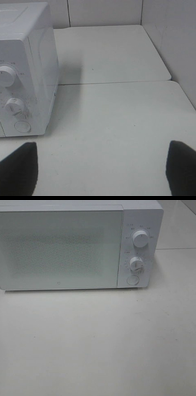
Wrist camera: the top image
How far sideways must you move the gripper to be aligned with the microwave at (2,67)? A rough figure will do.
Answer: Left 18 centimeters.
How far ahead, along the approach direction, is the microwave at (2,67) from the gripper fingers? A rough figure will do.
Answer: ~32 centimeters.
